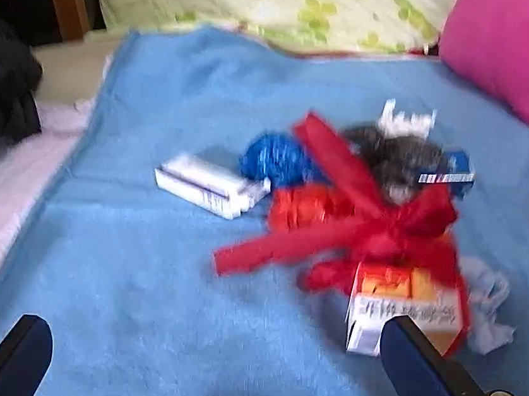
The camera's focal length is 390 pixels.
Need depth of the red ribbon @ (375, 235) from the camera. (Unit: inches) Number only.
10.7
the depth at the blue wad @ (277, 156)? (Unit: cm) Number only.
37.6
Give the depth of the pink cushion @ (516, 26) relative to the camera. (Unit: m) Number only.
0.427
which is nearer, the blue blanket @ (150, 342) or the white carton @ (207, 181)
blue blanket
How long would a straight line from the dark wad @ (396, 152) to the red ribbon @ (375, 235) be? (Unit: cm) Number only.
11.5
